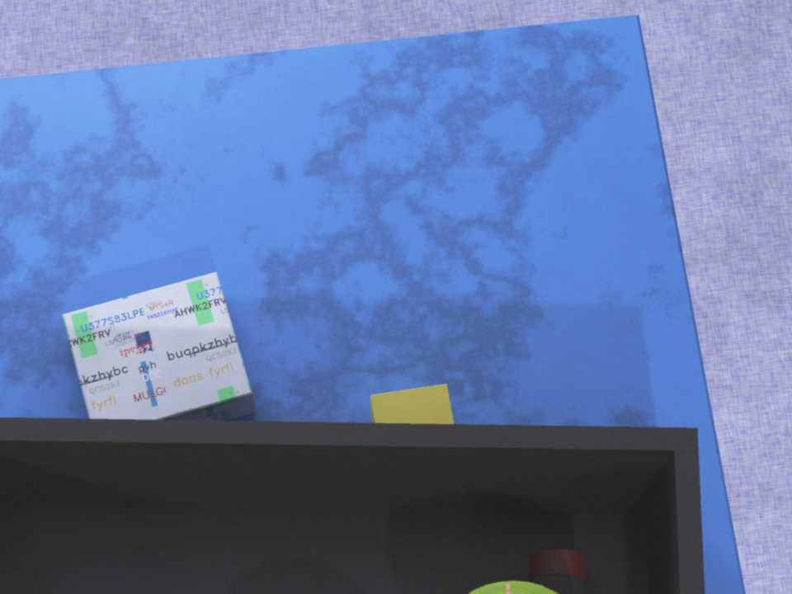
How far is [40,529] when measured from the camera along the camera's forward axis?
109.7 cm

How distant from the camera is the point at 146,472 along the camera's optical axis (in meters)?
1.04

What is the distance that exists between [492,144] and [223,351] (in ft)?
0.69

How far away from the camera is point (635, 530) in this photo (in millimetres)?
1098

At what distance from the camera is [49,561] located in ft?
3.58

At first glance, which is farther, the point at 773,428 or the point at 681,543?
the point at 773,428

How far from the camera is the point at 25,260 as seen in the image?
116.0 centimetres

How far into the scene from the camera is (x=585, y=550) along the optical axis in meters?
1.09

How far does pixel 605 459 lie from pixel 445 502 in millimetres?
112

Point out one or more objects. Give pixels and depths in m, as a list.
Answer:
- box (161, 355): 1.104 m

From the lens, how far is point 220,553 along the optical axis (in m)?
1.09

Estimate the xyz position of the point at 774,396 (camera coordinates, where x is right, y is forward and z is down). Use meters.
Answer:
(0.363, 1.944, 0.095)

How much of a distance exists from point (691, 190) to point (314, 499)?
1.03 metres

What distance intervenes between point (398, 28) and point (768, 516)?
0.63 meters

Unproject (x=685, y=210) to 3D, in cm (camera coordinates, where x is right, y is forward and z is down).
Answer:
(28.8, 201.7, -8.6)

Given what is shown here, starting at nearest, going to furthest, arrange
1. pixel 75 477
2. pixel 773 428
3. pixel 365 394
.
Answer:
pixel 75 477 < pixel 365 394 < pixel 773 428

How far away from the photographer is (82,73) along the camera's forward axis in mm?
1205

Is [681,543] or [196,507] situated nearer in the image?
[681,543]
